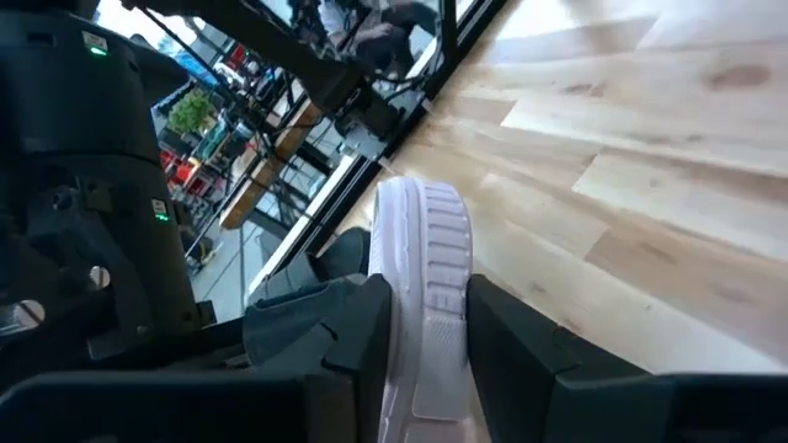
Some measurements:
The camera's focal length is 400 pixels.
gripper move to the sole (L/R, U/D, F/B) (cm): left 0.4; up 1.3; back 0.0
